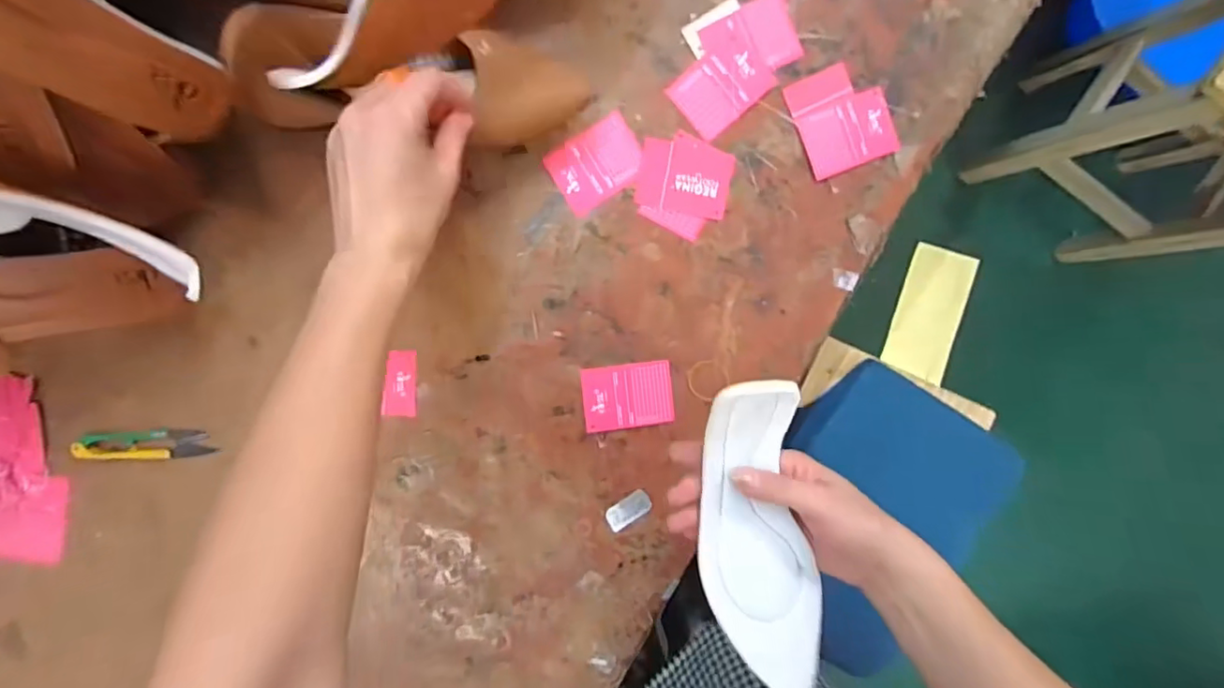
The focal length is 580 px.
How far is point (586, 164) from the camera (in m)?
0.461
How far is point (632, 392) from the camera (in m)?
0.483
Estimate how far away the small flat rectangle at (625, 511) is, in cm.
49.8
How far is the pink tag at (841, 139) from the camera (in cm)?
47.4
